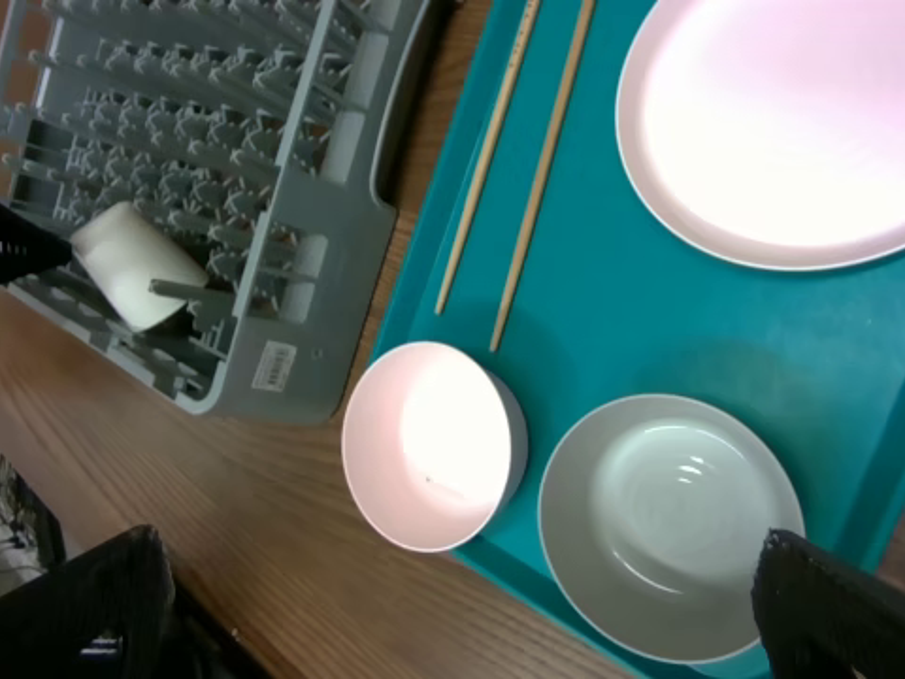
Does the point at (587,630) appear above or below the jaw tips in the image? below
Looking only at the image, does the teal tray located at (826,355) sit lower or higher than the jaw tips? higher
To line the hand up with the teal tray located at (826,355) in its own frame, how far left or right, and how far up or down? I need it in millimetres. 176 mm right / 58 mm down
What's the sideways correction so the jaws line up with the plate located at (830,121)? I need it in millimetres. 184 mm right
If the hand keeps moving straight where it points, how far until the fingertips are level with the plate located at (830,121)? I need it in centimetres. 24.9 cm
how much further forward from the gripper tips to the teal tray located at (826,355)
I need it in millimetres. 192 mm
